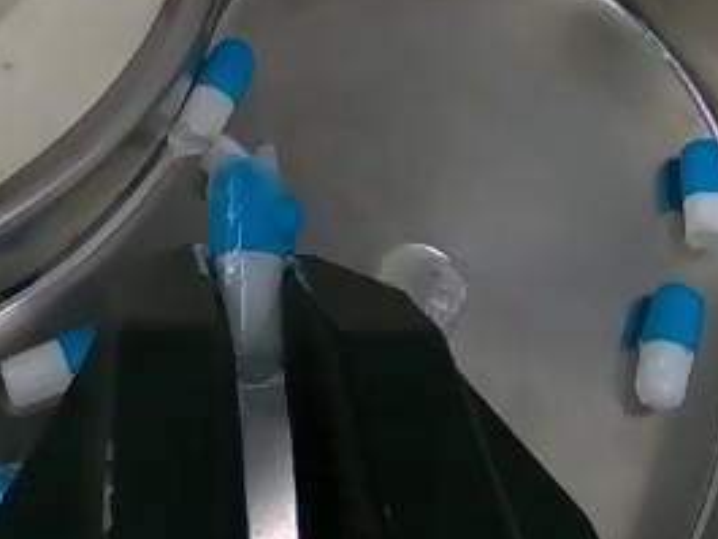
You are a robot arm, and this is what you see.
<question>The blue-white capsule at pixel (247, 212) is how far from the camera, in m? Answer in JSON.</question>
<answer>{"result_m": 0.103}</answer>
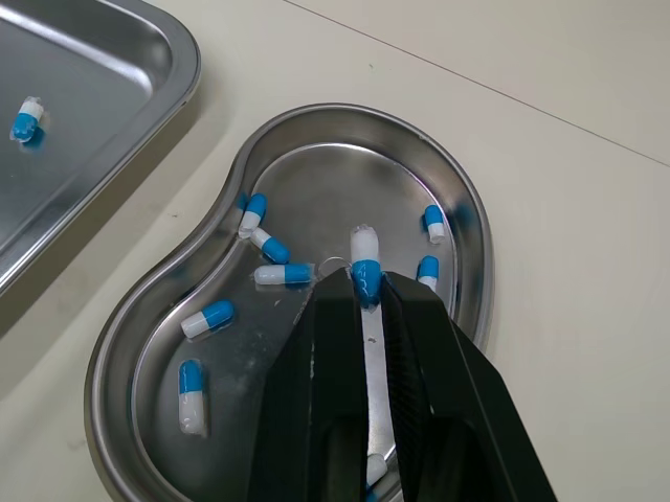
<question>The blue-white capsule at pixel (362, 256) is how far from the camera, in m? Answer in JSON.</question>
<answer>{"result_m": 0.111}</answer>
